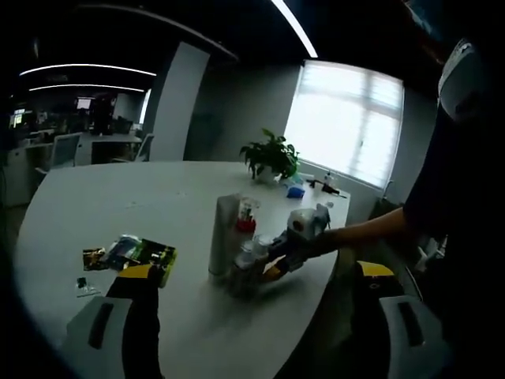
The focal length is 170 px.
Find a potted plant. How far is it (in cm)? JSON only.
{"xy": [271, 158], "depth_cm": 105.4}
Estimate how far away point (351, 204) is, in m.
2.12
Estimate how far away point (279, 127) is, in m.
2.61
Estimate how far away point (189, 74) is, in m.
2.38
